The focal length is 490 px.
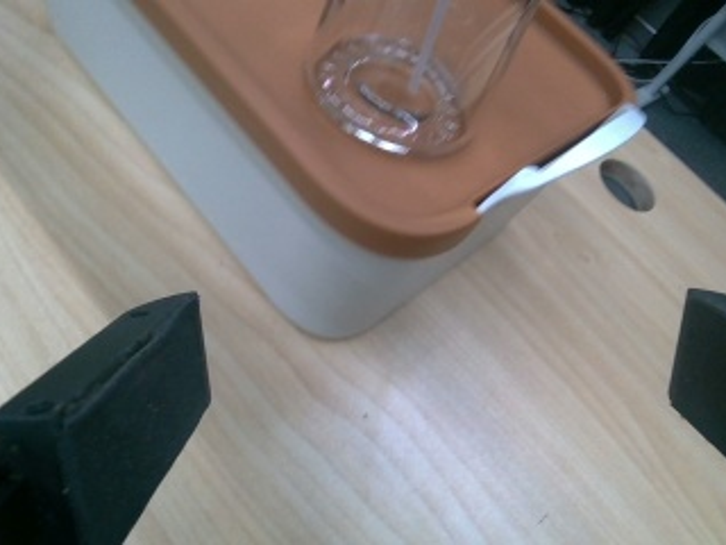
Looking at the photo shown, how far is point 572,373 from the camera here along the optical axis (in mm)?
252

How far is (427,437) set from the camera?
211mm

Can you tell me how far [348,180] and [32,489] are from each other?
0.330 feet

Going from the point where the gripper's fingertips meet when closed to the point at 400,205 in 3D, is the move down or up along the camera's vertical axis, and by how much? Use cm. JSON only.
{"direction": "up", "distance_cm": 2.9}

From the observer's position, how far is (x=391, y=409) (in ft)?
0.696

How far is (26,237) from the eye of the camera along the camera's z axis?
0.662 ft

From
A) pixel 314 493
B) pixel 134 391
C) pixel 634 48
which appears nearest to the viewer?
pixel 134 391

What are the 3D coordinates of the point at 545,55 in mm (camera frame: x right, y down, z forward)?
(87, -103, 229)

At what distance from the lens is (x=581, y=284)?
28.7 centimetres

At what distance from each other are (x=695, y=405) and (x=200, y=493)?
0.517 feet

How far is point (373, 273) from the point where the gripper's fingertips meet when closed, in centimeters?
5.4

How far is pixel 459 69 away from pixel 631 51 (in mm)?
2171

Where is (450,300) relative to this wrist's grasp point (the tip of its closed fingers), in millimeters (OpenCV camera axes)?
(30, 6, 139)

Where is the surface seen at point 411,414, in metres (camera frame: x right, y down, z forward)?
(0.022, 0.062, 0.214)

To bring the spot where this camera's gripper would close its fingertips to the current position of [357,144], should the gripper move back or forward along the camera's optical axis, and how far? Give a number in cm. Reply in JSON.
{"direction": "forward", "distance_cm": 4.5}

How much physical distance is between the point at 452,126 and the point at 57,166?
174 mm

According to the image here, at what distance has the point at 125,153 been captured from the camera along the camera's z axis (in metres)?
0.235

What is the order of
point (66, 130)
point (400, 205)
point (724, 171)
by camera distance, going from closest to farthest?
point (400, 205) < point (66, 130) < point (724, 171)

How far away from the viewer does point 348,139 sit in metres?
0.157

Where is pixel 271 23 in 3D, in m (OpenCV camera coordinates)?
(-0.032, -0.087, 0.174)

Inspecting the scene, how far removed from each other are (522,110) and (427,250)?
3.75 inches

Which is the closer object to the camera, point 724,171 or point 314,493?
point 314,493

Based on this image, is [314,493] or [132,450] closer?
[132,450]

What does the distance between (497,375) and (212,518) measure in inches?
5.49

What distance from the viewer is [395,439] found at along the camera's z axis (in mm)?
206

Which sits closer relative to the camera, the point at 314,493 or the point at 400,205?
the point at 400,205

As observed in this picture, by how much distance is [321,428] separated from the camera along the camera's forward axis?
0.653 ft
